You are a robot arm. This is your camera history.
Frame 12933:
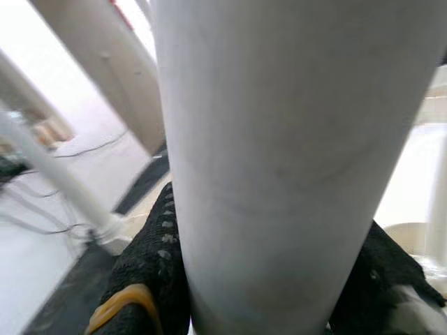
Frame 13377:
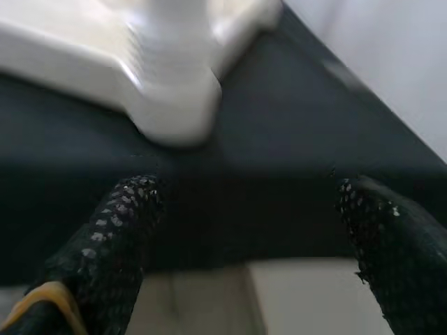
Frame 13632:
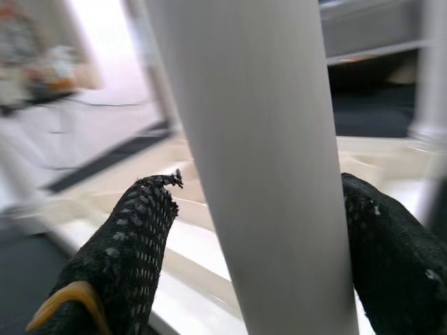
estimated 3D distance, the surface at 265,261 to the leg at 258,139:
1.2 inches.
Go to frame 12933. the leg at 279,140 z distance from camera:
1.8 inches.
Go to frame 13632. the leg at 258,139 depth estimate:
2.3 inches.
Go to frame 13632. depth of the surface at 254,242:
2.6 inches.
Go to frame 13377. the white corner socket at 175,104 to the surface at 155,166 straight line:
1.6 inches.
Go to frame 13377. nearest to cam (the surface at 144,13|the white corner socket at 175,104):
The surface at 144,13.
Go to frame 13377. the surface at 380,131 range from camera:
9.4 inches.
